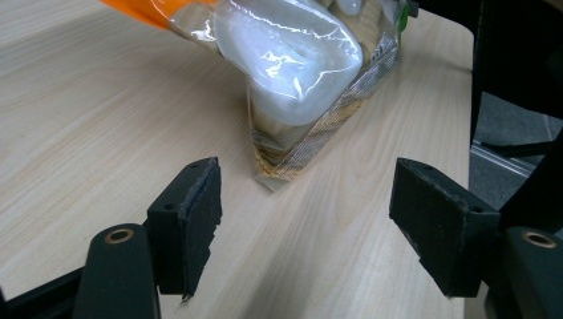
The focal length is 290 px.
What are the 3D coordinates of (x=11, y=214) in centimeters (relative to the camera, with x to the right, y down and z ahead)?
(-12.3, 2.5, 13.0)

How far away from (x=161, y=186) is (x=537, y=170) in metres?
0.37

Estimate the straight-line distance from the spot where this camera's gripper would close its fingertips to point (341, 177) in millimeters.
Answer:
70

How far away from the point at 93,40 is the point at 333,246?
224 mm

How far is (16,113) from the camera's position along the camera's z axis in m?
0.16

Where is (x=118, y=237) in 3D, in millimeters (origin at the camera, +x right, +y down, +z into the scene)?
(-38, 18, 67)

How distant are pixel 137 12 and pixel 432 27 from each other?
0.34m

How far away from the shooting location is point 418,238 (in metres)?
0.09

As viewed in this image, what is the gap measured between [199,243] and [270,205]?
3.25 inches

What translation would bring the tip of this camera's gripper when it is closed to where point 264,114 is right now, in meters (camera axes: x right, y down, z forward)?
(-0.018, -0.030, 0.034)

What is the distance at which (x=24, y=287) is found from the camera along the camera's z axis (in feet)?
0.38

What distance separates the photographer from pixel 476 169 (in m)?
1.13

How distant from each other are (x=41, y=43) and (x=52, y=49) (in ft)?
0.04

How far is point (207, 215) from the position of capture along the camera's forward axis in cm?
8.4

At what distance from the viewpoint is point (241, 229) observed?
14.6 centimetres

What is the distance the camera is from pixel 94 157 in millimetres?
155

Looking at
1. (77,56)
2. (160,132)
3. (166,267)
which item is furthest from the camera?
(77,56)

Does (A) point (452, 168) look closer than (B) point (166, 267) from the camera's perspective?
No

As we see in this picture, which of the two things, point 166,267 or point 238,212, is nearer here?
point 166,267

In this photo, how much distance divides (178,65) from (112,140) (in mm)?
80

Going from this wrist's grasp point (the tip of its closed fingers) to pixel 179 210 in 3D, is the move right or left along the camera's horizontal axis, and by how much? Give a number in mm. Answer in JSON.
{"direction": "left", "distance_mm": 33}

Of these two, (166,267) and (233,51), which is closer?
(166,267)

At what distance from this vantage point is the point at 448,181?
3.25 inches

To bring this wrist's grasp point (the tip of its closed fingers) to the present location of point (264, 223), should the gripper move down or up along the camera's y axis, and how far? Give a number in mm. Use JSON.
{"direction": "down", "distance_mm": 26}

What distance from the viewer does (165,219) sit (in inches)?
2.62

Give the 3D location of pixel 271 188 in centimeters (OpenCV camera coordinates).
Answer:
(-0.6, 1.6, 16.4)

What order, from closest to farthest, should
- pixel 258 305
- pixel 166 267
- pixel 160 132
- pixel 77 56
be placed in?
1. pixel 166 267
2. pixel 258 305
3. pixel 160 132
4. pixel 77 56
